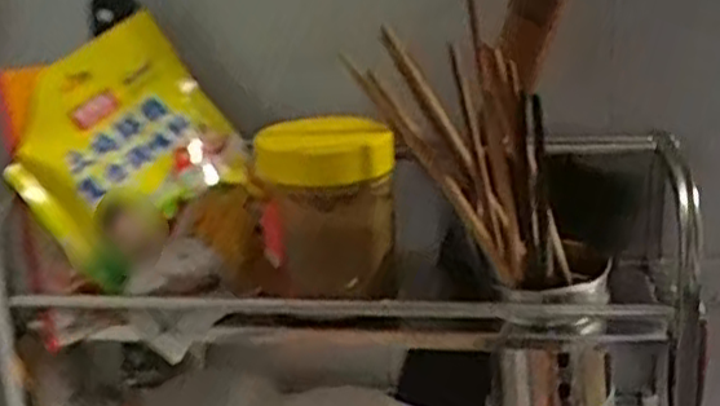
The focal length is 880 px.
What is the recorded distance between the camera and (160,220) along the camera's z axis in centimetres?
51.3

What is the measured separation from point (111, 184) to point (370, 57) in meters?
0.176

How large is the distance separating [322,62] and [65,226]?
209mm

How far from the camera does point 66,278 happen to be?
0.529m

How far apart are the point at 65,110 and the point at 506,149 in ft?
0.863

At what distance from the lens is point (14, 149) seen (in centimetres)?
51.0

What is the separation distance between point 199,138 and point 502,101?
0.217 m

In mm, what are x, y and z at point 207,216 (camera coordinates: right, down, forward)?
(-92, 8, 529)

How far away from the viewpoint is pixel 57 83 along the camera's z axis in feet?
1.714

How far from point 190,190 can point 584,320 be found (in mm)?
242

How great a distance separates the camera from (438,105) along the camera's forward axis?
0.487 meters

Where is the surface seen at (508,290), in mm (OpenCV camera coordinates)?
(86, 50, 506)

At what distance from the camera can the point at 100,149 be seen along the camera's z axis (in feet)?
1.717

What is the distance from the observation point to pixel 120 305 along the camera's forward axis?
51.2 centimetres

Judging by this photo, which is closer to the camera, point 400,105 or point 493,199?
point 493,199

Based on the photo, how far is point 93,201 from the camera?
0.509m

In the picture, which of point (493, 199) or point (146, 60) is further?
point (146, 60)

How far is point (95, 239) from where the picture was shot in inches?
19.89

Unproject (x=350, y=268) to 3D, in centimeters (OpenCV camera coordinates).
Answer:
(-0.5, 3.8, 50.7)

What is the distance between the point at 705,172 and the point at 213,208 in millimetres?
331
